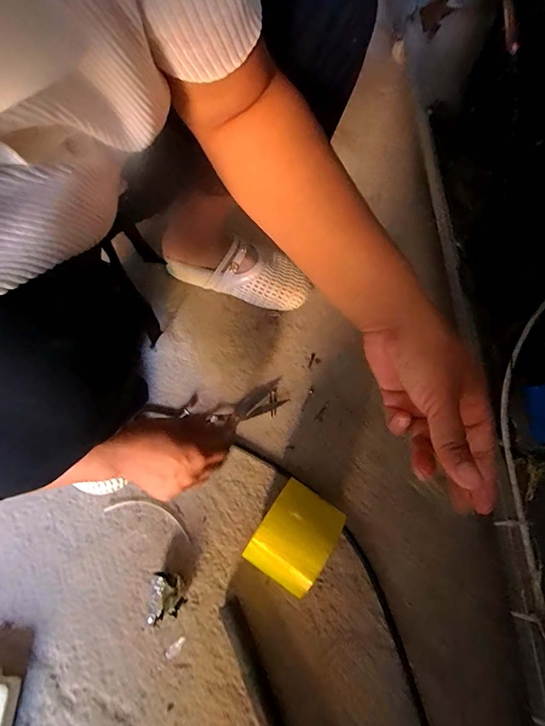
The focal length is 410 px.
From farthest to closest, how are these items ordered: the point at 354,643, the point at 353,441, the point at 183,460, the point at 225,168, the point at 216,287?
the point at 216,287 > the point at 353,441 > the point at 354,643 > the point at 183,460 > the point at 225,168

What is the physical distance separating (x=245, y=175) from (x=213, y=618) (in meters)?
0.50

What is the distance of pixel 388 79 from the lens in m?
0.93

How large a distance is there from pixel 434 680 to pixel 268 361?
17.90 inches

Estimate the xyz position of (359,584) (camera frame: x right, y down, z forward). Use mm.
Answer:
(110, 281, 516)

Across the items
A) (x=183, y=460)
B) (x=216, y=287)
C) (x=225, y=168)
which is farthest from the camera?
(x=216, y=287)

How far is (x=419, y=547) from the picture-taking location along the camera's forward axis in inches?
20.77

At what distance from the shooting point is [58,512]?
0.54 meters

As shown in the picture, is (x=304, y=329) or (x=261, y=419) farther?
(x=304, y=329)

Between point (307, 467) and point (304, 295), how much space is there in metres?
0.26

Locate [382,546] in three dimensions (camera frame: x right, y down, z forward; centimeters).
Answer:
(14.4, 23.8, 52.7)

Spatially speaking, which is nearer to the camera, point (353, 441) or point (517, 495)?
point (517, 495)

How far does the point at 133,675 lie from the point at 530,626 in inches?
17.14

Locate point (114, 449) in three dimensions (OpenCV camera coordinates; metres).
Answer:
(-0.156, 0.085, 0.404)

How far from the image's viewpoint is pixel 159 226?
23.34 inches

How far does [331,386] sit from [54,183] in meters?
0.48

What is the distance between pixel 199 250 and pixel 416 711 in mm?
638

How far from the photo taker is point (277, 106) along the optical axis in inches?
11.18

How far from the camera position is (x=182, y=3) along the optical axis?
0.620ft

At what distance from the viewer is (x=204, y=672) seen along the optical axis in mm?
477

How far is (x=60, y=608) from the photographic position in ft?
1.64

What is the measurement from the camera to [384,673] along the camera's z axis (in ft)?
1.57

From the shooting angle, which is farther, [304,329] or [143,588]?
[304,329]
